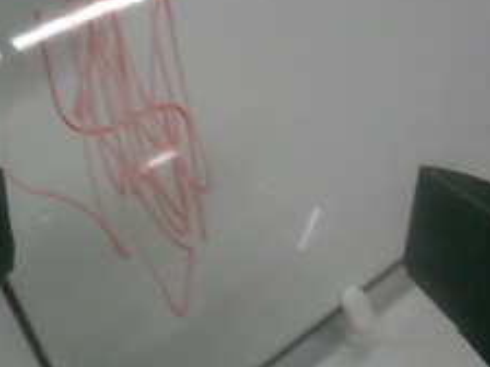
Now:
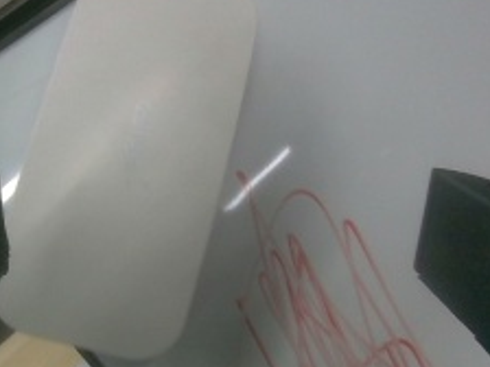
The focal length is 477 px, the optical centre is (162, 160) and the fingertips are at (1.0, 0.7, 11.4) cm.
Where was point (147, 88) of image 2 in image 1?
out of view
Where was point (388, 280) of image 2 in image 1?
[183, 56]
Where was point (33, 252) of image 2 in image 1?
out of view
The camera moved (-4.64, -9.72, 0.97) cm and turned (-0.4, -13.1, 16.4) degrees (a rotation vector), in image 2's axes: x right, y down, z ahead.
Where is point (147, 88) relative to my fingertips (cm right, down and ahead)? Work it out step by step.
Match in image 1: out of view, so can't triangulate
Depth by eye: about 17.8 cm
Right of the camera = (x - centre x) * depth / focal length = (147 - 162) * 17.8 / 477 = -0.6 cm
Down from the camera = (y - centre y) * depth / focal length = (88 - 160) * 17.8 / 477 = -2.7 cm
Offset = (right, down, depth) - fingertips = (-0.6, -2.7, 17.8) - (1.0, 0.7, 11.4) = (-1.6, -3.4, 6.4) cm
Between the fingers? no
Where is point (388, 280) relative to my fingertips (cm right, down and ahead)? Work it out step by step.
Match in image 1: (183, 56)
Lens distortion: small
Corrected for the turn = (183, 56) rotated by (0.4, 13.1, -16.4) degrees = (262, 32)
Disparity in y = 32 - 280 = -248 px
Pixels from centre = 32 - 160 = -128 px
Depth = (focal length * move down - pixels from centre * move ahead) / disparity = (477 * (-9.72) - (-128) * 0.97) / (-248) = (-4636.44 - (-124.16)) / (-248) = -4512.28 / (-248) = 18.2 cm
Right of the camera = (x - centre x) * depth / focal length = (388 - 162) * 18.2 / 477 = 8.6 cm
Down from the camera = (y - centre y) * depth / focal length = (280 - 160) * 18.2 / 477 = 4.6 cm
Offset = (right, down, depth) - fingertips = (8.6, 4.6, 18.2) - (1.0, 0.7, 11.4) = (7.6, 3.9, 6.8) cm
Between the fingers? no
